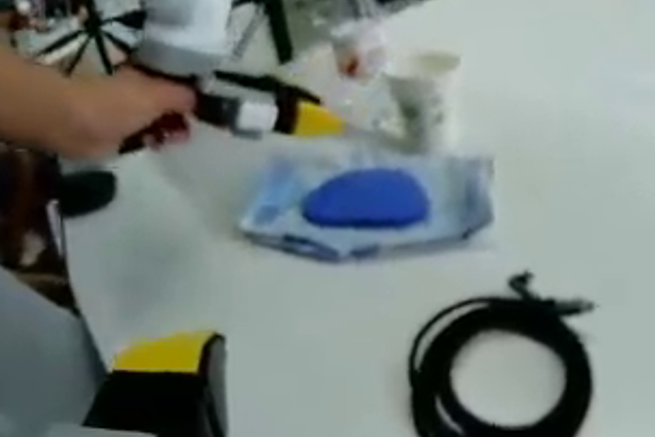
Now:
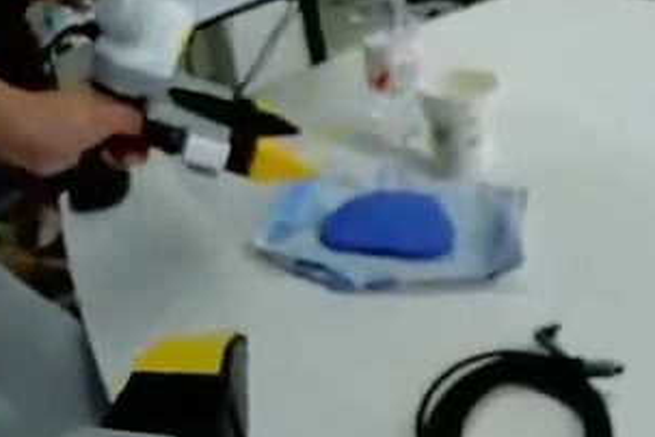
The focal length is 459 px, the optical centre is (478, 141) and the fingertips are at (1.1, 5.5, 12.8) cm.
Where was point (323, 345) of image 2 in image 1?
[314, 309]
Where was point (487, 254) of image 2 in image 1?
[460, 216]
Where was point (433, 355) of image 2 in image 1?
[417, 307]
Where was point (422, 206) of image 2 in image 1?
[396, 180]
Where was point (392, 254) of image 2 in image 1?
[372, 224]
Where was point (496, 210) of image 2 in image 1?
[465, 179]
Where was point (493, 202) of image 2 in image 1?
[463, 172]
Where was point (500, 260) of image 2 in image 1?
[472, 221]
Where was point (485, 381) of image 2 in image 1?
[468, 328]
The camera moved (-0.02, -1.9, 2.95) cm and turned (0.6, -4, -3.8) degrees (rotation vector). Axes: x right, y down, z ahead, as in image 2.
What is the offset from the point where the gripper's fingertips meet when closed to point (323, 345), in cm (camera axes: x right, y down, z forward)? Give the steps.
In image 1: (314, 309)
Lens distortion: too large to triangulate
Estimated depth ≈ 26.2 cm
Right of the camera ≈ -10.0 cm
Down from the camera ≈ 13.1 cm
From the fingertips = (right, down, depth) − fingertips = (-10.0, 13.1, 26.2) − (1.1, 5.5, 12.8) = (-11.1, 7.6, 13.4) cm
Between the fingers? no
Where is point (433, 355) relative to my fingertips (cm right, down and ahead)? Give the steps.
In image 1: (417, 307)
Lens distortion: too large to triangulate
Estimated depth ≈ 25.7 cm
Right of the camera ≈ -2.7 cm
Down from the camera ≈ 13.0 cm
From the fingertips = (right, down, depth) − fingertips = (-2.7, 13.0, 25.7) − (1.1, 5.5, 12.8) = (-3.8, 7.5, 12.9) cm
Between the fingers? no
